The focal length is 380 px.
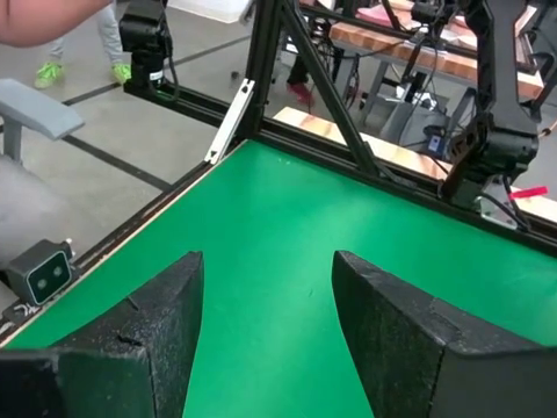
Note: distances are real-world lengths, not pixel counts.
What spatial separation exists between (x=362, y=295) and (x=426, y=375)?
0.079 ft

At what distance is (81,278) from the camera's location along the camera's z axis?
381mm

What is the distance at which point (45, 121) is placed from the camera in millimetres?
783

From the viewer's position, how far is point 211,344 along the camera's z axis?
0.36 meters

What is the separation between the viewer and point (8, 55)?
2843 mm

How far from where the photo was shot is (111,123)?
7.423 feet

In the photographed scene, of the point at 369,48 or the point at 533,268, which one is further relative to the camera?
the point at 369,48

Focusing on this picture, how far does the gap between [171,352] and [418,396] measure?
0.05 meters

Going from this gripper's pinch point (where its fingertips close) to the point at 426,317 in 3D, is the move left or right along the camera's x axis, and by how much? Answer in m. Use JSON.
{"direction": "right", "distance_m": 0.027}

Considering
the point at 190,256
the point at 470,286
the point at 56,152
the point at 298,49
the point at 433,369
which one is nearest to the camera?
the point at 433,369

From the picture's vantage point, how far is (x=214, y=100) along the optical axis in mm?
753

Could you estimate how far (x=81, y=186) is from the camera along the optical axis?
1728 millimetres

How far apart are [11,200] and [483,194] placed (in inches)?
33.09

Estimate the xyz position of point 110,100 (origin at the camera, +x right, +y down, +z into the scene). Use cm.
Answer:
(-115.9, -75.0, 251.0)

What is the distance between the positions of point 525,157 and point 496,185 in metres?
0.10

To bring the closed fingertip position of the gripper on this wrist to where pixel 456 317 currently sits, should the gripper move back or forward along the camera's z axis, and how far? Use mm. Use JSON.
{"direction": "back", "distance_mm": 37}

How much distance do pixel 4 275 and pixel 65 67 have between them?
107.39 inches

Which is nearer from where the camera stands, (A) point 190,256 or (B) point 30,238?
(A) point 190,256

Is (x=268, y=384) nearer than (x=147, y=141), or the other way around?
(x=268, y=384)

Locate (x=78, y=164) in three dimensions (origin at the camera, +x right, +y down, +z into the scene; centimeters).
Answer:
(-103.6, -23.2, 186.5)

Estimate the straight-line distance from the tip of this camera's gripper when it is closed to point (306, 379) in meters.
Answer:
0.28

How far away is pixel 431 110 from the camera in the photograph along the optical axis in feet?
9.12

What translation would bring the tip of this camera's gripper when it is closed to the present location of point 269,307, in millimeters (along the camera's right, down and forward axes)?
(-10, 86, 298)

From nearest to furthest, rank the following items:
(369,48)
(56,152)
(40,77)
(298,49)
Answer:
(298,49) → (369,48) → (56,152) → (40,77)

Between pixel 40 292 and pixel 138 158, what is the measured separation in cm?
180.4

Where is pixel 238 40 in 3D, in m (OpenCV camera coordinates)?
(-0.447, -1.853, 4.121)

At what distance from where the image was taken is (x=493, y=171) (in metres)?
0.57
